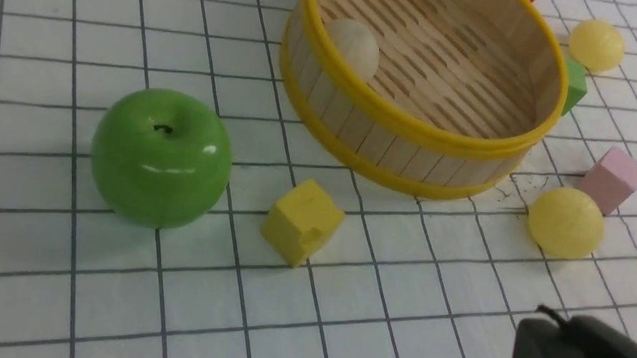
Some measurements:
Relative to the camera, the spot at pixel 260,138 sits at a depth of 47.5 cm.
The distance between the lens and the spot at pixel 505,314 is 46.3 cm.
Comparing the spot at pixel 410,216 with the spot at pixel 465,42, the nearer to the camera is the spot at pixel 410,216.
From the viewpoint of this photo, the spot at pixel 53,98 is 43.4 cm away.
